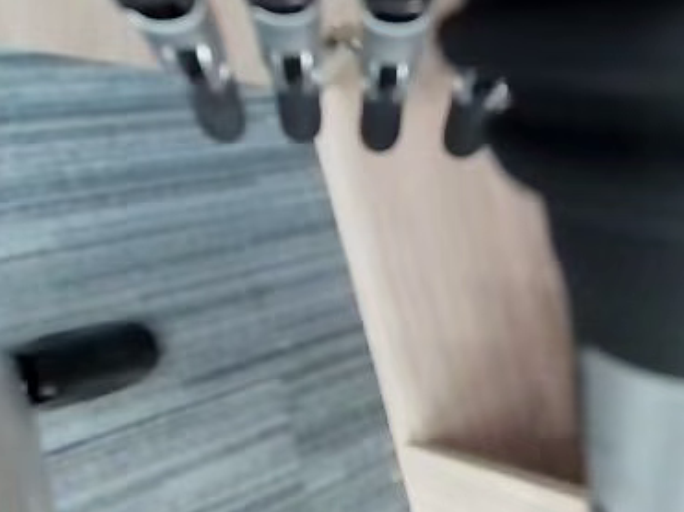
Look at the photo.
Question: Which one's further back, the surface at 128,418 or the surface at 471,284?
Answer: The surface at 471,284

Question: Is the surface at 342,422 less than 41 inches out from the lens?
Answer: Yes

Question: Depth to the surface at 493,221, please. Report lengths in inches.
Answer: About 27.1 inches

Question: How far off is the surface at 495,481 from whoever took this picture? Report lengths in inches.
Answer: About 19.3 inches

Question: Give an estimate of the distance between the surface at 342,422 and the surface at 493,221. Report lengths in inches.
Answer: About 12.0 inches

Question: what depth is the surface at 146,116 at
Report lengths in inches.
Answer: About 23.6 inches

